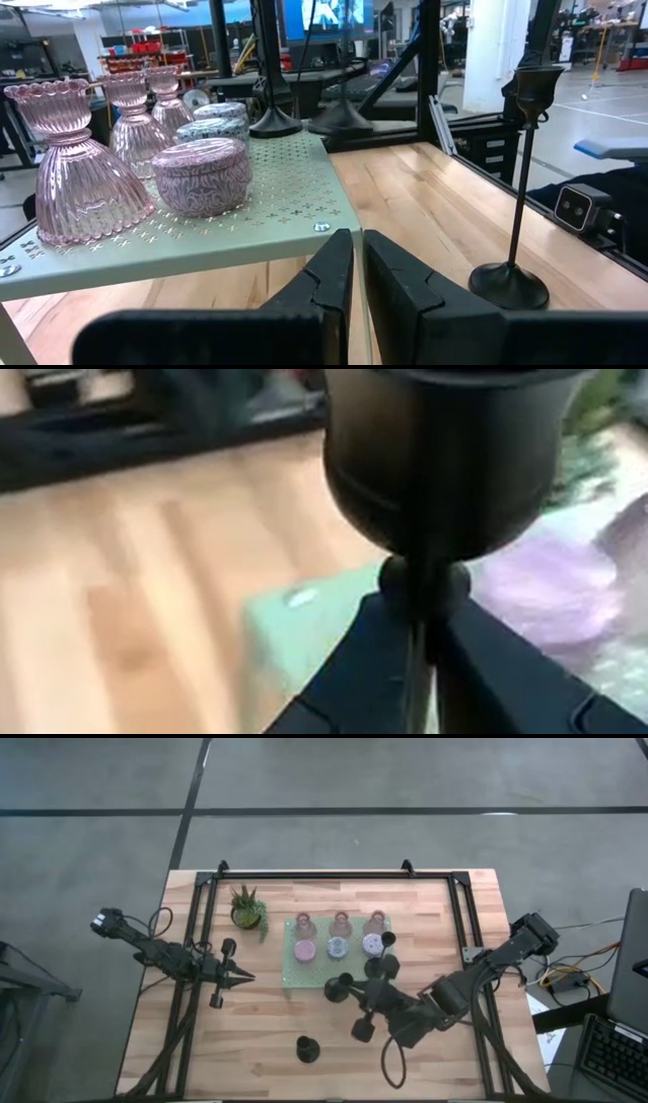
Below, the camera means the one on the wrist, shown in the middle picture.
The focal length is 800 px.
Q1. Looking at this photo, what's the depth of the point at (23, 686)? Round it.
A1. 47 cm

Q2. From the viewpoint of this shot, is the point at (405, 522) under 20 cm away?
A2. yes

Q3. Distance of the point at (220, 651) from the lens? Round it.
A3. 49 cm

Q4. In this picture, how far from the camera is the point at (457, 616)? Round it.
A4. 10 cm

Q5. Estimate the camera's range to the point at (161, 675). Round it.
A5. 48 cm

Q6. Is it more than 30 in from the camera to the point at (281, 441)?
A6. no

